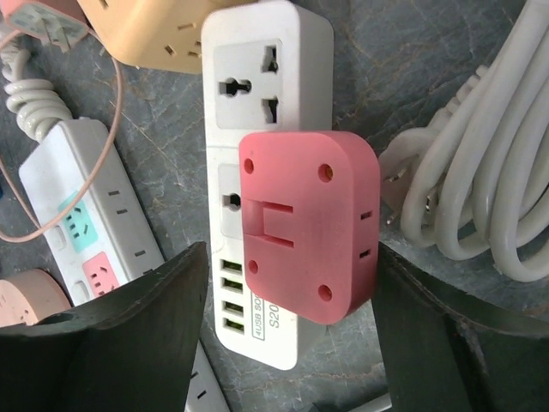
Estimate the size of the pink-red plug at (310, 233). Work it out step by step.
Physical size ≈ 6.1 cm
Endpoints: (310, 131), (310, 319)
Size in pixels = 319 - 131 = 188 px
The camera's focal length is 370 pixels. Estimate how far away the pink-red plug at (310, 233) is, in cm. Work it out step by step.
Depth = focal length * physical size / size in pixels = 370 * 6.1 / 188 = 12.0 cm
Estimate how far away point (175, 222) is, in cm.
23.5
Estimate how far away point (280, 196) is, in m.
0.121
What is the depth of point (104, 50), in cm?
23.7
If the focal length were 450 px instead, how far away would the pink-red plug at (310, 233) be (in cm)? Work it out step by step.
Depth = focal length * physical size / size in pixels = 450 * 6.1 / 188 = 14.6 cm
